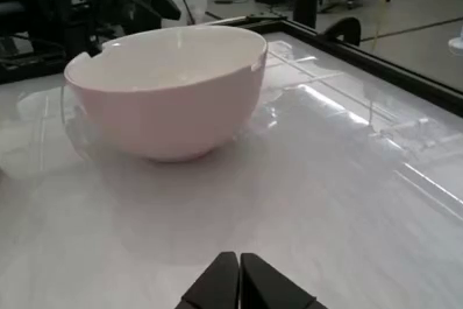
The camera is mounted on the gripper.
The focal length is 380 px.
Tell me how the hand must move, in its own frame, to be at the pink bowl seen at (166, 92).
Left 0.033 m, up 0.034 m, forward 0.204 m
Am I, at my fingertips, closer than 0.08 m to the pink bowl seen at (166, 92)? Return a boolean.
False
